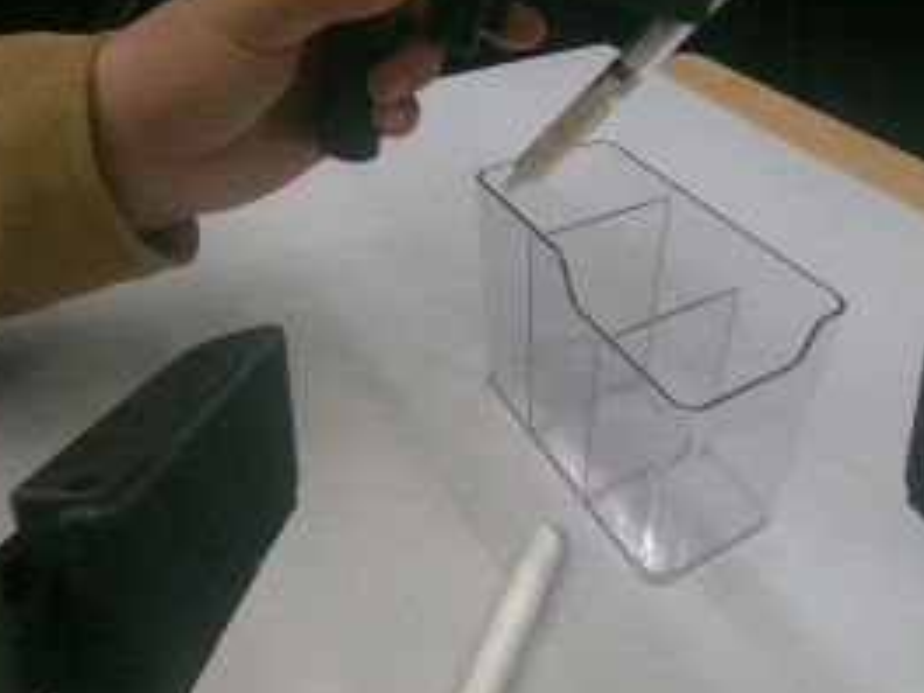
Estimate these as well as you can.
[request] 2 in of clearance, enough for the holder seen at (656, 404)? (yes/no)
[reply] No.
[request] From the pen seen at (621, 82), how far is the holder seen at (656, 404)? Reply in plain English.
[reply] About 4.1 in apart.
